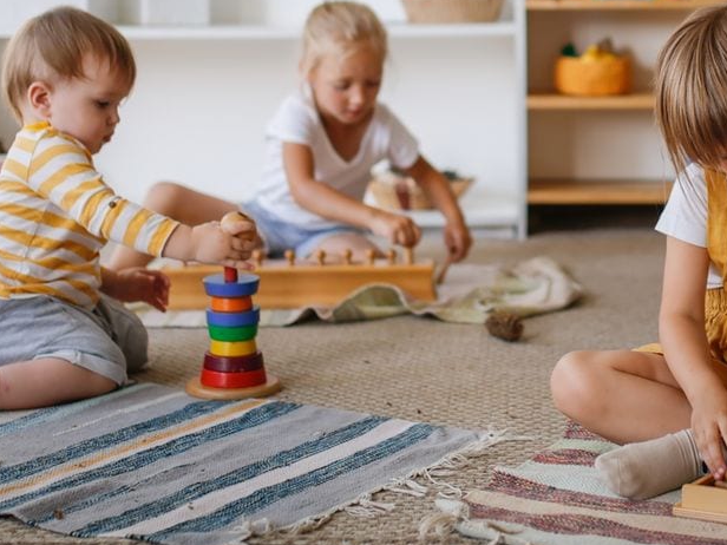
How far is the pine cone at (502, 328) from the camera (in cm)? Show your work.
Opposite edges: (484, 326), (524, 327)
Actual size: about 5.6 cm
Size in pixels = sqrt((524 - 484)^2 + (327 - 326)^2) = 40 px
Focal length: about 1490 px
Depth = focal length * actual size / size in pixels = 1490 * 5.6 / 40 = 208.6 cm
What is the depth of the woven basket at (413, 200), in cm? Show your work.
Opposite edges: (367, 190), (463, 196)
Actual size: about 20.1 cm
Size in pixels = sqrt((463 - 367)^2 + (196 - 190)^2) = 96 px
Depth = focal length * actual size / size in pixels = 1490 * 20.1 / 96 = 312.0 cm
